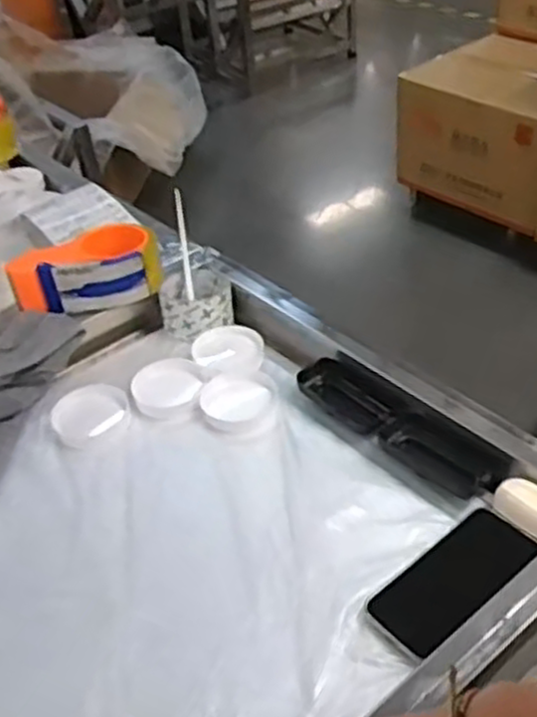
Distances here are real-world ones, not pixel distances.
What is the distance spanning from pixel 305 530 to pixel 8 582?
0.852ft

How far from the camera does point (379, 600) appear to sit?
0.588 metres

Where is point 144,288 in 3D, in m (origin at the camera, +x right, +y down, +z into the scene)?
(-0.140, -0.077, 0.903)

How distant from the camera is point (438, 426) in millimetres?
717

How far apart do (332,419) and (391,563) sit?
0.178 metres

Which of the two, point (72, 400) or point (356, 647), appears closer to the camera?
point (356, 647)

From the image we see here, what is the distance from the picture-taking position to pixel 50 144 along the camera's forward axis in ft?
5.382

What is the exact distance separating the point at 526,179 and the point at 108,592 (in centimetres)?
181.1

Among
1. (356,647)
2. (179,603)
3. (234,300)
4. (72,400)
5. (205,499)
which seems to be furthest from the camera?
(234,300)

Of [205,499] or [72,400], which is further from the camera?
[72,400]

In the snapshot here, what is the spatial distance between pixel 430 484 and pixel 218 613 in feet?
0.717

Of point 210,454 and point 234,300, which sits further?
point 234,300

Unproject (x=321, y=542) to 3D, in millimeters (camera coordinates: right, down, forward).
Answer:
(46, 157, 643)

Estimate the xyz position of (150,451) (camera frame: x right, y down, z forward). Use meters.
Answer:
(-0.116, 0.095, 0.770)

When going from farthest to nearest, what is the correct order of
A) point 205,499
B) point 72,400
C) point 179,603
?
point 72,400
point 205,499
point 179,603

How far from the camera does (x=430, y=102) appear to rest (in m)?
2.304

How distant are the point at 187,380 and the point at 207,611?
0.949 ft

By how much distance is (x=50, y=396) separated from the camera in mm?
841

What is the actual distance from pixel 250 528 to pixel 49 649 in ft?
0.622

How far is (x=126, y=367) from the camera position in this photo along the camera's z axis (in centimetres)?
89.0

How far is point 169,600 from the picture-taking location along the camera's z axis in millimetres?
625

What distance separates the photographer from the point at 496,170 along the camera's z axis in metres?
2.201

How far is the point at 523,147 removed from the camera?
208.7cm
